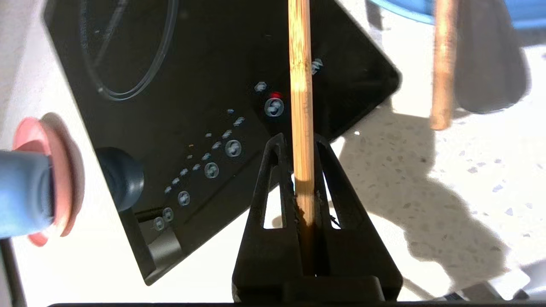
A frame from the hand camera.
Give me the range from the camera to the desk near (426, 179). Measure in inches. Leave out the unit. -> 5.8
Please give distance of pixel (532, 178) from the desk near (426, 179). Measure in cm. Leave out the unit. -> 4.2
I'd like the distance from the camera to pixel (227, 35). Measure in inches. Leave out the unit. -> 8.3
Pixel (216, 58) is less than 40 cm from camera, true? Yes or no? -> yes
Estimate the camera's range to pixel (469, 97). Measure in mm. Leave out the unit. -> 133
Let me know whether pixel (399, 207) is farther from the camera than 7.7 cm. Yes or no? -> yes
